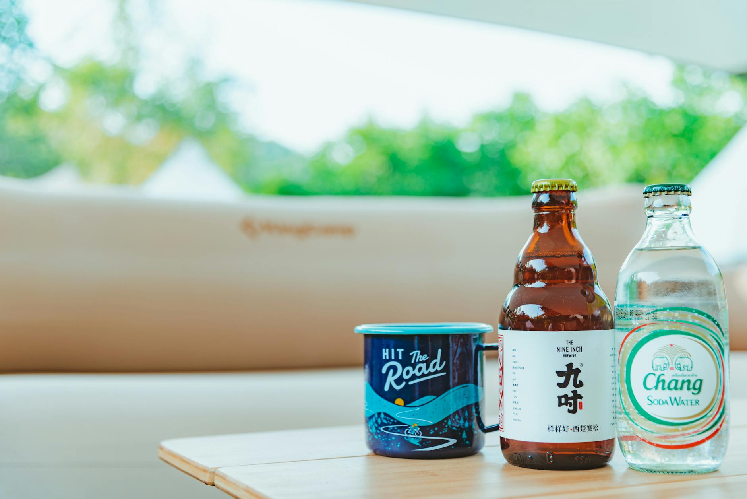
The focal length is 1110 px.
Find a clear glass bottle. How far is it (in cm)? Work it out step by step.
Position in the image: (671, 345)
Edges: (666, 184), (675, 470)
Size in pixels = √((675 − 666)² + (470 − 184)²) = 286 px
Physical size ≈ 17.2 cm
Depth = focal length × physical size / size in pixels = 1110 × 17.2 / 286 = 66.8 cm
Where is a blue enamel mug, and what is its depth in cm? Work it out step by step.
Position in the image: (425, 388)
Edges: (422, 324), (426, 457)
Size in pixels = √((426 − 422)² + (457 − 324)²) = 133 px
Physical size ≈ 8.8 cm
Depth = focal length × physical size / size in pixels = 1110 × 8.8 / 133 = 73.4 cm
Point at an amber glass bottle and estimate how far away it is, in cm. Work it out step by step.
Position in the image: (557, 346)
Edges: (553, 178), (560, 468)
Size in pixels = √((560 − 553)² + (468 − 178)²) = 290 px
Physical size ≈ 17.7 cm
Depth = focal length × physical size / size in pixels = 1110 × 17.7 / 290 = 67.7 cm
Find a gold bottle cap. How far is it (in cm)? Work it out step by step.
Position in the image: (554, 184)
Edges: (532, 185), (577, 186)
Size in pixels = √((577 − 532)² + (186 − 185)²) = 45 px
Physical size ≈ 2.8 cm
Depth = focal length × physical size / size in pixels = 1110 × 2.8 / 45 = 69.1 cm
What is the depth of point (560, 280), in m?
0.68
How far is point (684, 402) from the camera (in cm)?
64.9
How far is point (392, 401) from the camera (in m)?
0.73
